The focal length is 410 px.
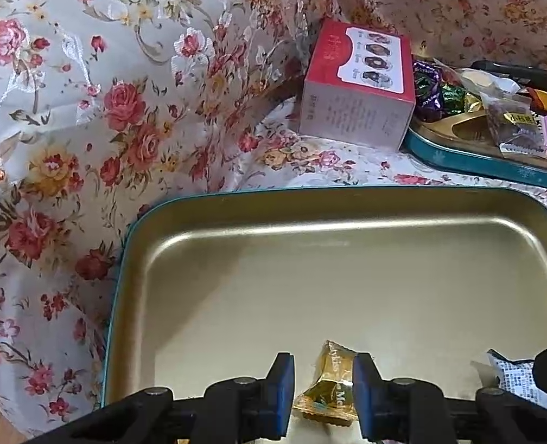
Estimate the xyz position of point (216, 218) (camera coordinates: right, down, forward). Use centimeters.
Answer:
(-4.0, -0.3, 28.3)

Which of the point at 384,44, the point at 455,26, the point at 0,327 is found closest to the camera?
the point at 0,327

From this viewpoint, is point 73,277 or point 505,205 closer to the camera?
point 73,277

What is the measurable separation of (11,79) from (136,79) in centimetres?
6.9

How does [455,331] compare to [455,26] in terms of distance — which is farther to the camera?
[455,26]

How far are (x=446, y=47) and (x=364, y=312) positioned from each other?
1.271ft

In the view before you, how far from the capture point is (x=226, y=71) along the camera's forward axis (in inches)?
10.83

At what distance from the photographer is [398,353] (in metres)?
0.224

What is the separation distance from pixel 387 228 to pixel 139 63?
20.5 cm

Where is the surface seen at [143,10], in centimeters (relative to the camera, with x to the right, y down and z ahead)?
(-7.8, -12.4, 20.4)

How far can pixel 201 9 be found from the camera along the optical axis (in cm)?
23.4

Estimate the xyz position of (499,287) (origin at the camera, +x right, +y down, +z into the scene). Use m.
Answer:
(0.160, 0.044, 0.253)

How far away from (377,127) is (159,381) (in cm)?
27.6

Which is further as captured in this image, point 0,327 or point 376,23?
point 376,23

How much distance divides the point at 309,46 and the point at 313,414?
35.6 centimetres

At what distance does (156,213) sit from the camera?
26.5cm

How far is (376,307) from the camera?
24.8 cm

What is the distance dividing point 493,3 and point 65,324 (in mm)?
508

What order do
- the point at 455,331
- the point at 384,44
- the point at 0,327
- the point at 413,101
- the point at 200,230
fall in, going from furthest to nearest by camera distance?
1. the point at 384,44
2. the point at 413,101
3. the point at 200,230
4. the point at 455,331
5. the point at 0,327

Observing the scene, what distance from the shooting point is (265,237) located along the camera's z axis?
28.7cm

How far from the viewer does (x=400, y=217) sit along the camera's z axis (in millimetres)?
294

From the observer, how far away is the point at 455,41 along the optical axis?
44.5 cm

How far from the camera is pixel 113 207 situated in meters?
0.218
